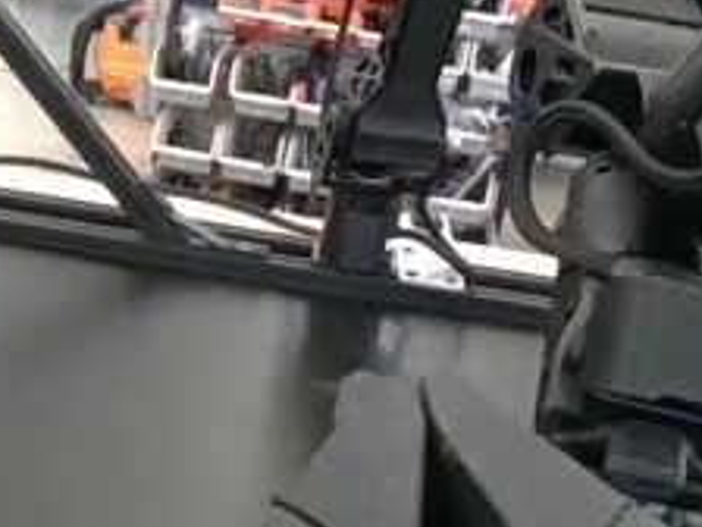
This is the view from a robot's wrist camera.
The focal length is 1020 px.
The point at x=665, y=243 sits 338 mm from the camera.
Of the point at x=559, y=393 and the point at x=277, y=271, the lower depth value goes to the point at x=559, y=393.
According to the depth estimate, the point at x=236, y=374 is 597 mm from the camera.
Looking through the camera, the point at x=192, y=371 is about 592 mm away.
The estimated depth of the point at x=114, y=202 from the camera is 801 mm.
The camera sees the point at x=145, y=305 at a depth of 664 mm.
